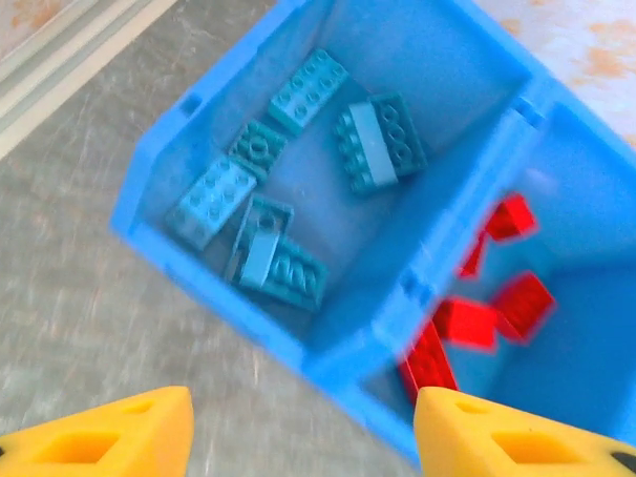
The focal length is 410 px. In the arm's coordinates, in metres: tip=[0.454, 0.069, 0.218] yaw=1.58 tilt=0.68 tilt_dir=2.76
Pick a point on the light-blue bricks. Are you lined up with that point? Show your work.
Light-blue bricks: at (382, 142)
Spot straight below the gripper: (220, 352)
Gap right in the image ~ 0.113 m
Gap up in the image ~ 0.152 m
Image right, in the arm's axes = (cos(yaw), sin(yaw)) = (cos(1.58), sin(1.58)) = (-0.009, 1.000)
Image up, in the arm's axes = (-sin(yaw), cos(yaw)) = (-1.000, -0.009)
Move = gap right * image right + gap up * image up = 0.113 * (-0.009, 1.000) + 0.152 * (-1.000, -0.009) = (-0.153, 0.112) m
New position = tip + move = (0.454, 0.069) + (-0.153, 0.112) = (0.301, 0.181) m
Distance to move = sqrt((-0.153)**2 + 0.112**2) = 0.190 m
Lined up (within 0.02 m)? 0.190 >= 0.02, so no
